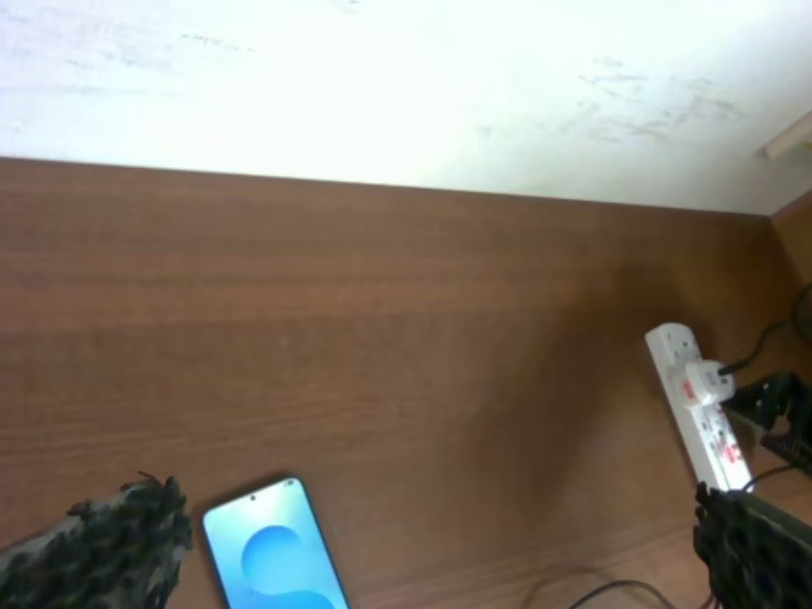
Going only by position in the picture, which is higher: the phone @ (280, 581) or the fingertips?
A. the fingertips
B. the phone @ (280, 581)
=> A
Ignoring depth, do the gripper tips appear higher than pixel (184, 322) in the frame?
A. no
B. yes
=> A
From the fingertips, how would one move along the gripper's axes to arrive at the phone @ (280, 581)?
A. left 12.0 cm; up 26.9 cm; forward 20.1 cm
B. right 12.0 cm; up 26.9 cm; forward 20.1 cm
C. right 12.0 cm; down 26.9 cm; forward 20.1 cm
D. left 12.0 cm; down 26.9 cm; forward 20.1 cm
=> D
